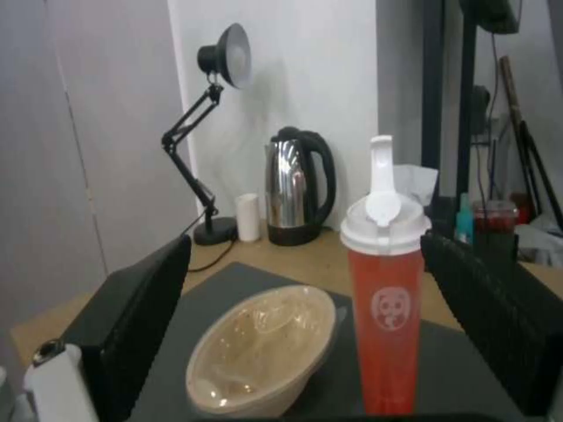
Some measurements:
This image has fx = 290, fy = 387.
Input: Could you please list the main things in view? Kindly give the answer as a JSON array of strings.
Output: ["black desk lamp", "electric kettle", "white cup", "beige bowl", "red cup with a white lid", "dark mat", "table", "black gripper fingers"]
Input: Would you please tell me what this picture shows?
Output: A gripper's black fingers frame a beige bowl and a tall red cup with a white lid on a dark mat, with a kettle and a desk lamp behind them.
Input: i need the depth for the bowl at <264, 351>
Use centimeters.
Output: 41.0 cm from the camera.
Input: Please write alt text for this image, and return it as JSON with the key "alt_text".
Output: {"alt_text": "View between two black gripper fingers of a tabletop with a bowl, a lidded red cup, a kettle and a desk lamp."}
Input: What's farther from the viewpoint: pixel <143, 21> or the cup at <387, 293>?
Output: It's pixel <143, 21>.
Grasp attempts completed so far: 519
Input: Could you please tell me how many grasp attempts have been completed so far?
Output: 519 grasp attempts
